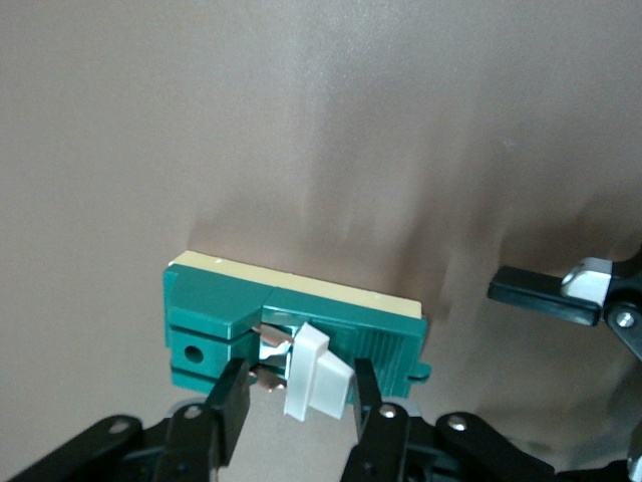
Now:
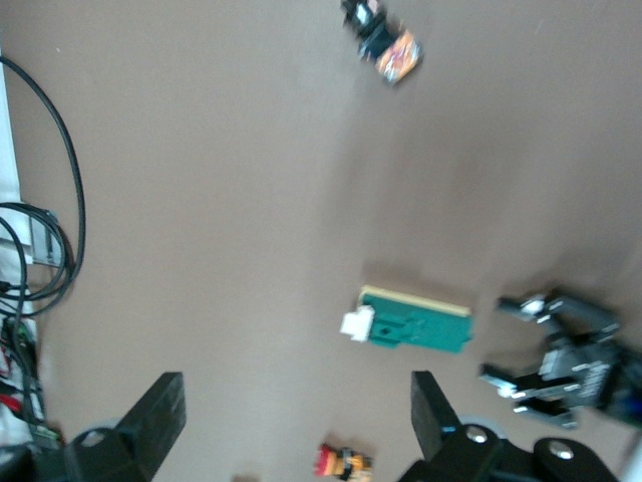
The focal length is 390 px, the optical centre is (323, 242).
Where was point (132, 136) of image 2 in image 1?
out of view
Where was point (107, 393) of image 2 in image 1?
out of view
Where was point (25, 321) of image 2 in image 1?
out of view
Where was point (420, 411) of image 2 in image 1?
on the gripper
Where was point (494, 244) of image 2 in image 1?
[466, 122]
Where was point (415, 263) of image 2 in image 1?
[283, 191]
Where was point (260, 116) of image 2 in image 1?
out of view
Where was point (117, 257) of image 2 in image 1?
out of view
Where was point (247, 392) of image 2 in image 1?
hidden
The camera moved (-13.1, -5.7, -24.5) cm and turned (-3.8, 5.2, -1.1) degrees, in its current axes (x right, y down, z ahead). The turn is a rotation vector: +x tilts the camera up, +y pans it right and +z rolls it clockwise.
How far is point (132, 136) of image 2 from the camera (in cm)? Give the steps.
Match in image 1: out of view, so can't triangulate
Depth ≈ 40.1 cm
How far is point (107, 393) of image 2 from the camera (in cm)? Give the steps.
Match in image 1: out of view, so can't triangulate
Depth ≈ 56.2 cm
